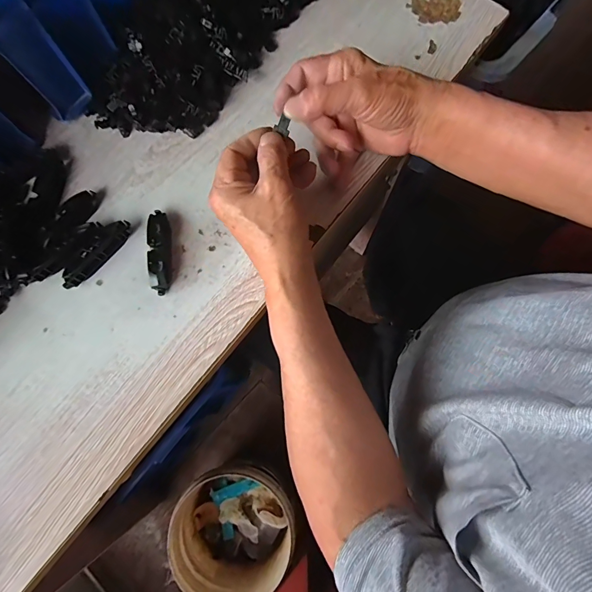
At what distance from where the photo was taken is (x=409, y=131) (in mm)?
315

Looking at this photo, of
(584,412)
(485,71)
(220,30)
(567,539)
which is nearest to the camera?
(567,539)

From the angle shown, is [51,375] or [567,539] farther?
[51,375]

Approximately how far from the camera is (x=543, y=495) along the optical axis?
0.654 feet

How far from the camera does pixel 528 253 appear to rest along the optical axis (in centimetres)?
61.9

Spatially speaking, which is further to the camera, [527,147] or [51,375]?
[51,375]

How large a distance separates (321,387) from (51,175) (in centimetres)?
34.3

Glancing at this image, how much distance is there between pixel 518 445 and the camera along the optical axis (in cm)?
24.7

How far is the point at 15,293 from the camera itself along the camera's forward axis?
355 mm

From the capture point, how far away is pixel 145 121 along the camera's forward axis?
37.5 cm

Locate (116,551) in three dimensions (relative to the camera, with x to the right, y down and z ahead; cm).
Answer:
(-47.3, 67.3, 96.9)

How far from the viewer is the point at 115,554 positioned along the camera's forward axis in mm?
965

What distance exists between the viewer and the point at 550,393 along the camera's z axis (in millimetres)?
239

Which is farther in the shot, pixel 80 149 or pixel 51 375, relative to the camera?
pixel 80 149

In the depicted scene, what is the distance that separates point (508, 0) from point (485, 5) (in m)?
0.362

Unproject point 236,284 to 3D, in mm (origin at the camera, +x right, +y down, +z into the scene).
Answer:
(-57, -11, 354)

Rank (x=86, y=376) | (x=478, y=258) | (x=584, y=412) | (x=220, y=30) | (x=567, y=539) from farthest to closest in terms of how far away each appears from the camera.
(x=478, y=258)
(x=220, y=30)
(x=86, y=376)
(x=584, y=412)
(x=567, y=539)

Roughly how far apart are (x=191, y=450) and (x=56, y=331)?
29.61 inches

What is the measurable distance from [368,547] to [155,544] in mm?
984

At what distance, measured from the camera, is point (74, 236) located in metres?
0.352

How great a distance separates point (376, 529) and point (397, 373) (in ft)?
0.600

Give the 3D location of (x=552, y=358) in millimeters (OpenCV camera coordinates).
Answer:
(180, 44, 257)

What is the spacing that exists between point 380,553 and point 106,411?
25.3cm
